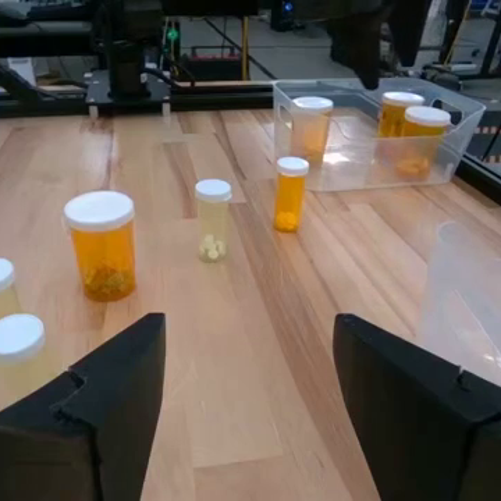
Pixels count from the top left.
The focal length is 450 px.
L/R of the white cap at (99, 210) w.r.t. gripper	left
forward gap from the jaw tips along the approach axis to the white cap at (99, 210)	0.19 m
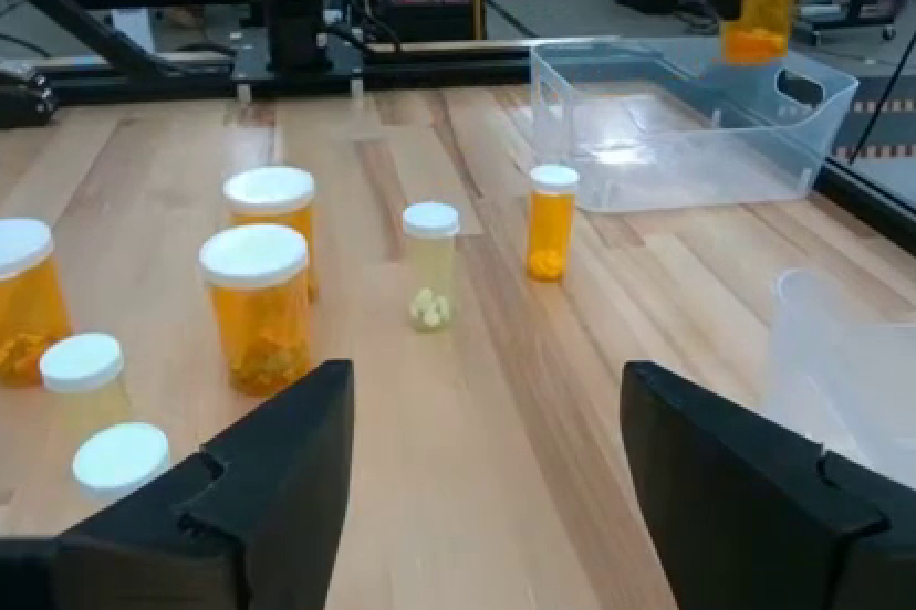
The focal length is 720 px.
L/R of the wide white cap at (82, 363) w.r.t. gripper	left
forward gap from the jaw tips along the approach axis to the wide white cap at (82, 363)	0.13 m
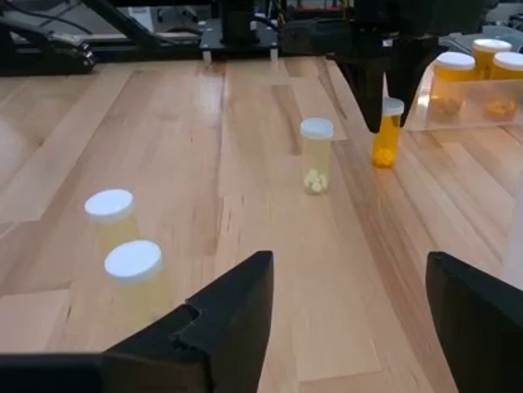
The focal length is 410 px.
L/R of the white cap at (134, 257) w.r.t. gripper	left
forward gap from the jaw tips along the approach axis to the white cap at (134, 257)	0.09 m
